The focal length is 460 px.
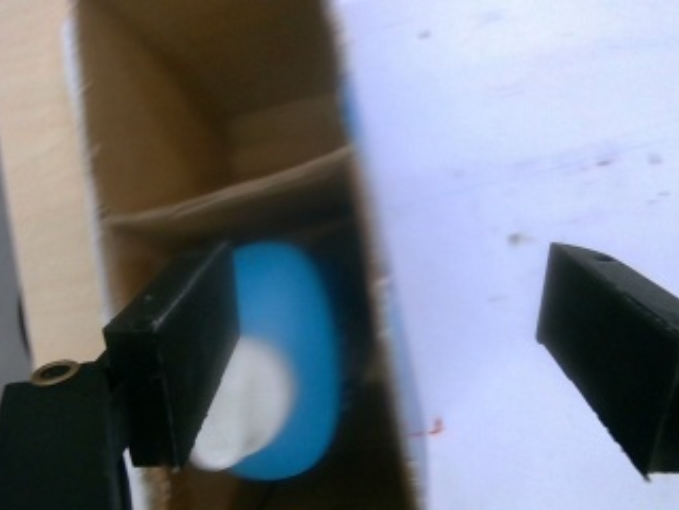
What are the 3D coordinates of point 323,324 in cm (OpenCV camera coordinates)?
(-0.6, 2.4, 16.3)

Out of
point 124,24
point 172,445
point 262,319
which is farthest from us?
point 124,24

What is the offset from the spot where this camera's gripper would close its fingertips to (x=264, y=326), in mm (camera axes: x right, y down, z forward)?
(-36, 17, 37)

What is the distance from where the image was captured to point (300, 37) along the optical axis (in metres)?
0.25

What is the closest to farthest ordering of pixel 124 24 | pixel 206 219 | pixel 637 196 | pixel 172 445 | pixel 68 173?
pixel 172 445 → pixel 206 219 → pixel 124 24 → pixel 637 196 → pixel 68 173

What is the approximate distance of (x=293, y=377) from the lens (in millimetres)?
145

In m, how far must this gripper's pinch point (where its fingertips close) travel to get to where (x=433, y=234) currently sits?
0.20

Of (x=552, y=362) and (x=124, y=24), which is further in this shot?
(x=552, y=362)

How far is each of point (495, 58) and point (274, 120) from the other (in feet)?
0.51

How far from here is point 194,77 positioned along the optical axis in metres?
0.26

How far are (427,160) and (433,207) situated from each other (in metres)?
0.03

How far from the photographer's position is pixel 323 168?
6.08 inches

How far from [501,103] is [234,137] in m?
0.18

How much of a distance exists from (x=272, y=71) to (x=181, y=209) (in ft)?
0.49

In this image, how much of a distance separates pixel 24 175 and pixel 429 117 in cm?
32.9

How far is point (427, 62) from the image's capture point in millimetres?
316

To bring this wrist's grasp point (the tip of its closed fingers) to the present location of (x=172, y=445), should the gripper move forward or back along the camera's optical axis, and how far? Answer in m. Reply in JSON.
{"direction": "back", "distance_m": 0.040}

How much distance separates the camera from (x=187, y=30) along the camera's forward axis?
0.741 ft

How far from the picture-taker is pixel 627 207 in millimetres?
293

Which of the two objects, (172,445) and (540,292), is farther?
(540,292)

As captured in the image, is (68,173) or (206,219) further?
(68,173)

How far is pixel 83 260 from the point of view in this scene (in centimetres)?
36.4

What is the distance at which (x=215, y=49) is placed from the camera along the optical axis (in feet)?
0.81

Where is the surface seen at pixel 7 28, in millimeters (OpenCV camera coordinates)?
(-279, -190, 384)

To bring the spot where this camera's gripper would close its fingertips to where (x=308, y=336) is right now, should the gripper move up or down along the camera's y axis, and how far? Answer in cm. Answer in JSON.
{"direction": "down", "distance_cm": 2.1}

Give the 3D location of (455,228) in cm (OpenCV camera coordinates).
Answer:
(7.8, -1.8, 30.8)

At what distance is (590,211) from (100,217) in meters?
0.28
